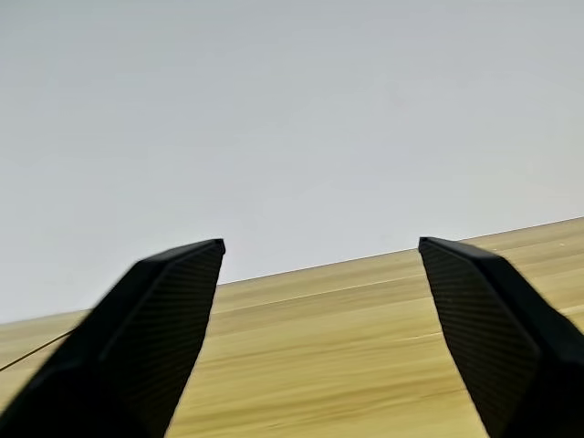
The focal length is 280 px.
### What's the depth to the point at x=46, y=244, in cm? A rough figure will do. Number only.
65

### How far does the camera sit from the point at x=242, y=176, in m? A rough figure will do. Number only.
0.63

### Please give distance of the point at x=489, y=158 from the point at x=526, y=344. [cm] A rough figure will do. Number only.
74

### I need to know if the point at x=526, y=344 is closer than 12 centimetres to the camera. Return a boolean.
True

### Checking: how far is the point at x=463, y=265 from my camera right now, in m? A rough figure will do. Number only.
0.07

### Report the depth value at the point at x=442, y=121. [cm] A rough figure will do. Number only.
62

